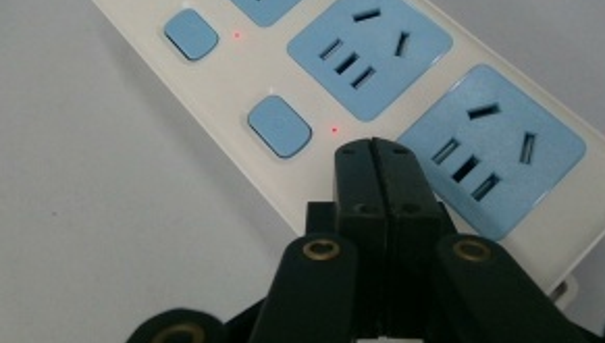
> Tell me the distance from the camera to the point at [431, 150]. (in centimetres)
11.1
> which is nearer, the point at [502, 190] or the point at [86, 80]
point at [502, 190]
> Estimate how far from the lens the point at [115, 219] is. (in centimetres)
15.5
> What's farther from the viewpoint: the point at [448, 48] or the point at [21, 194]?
point at [21, 194]
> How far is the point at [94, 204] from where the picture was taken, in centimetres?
15.8
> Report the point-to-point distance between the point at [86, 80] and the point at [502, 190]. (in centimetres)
15.1
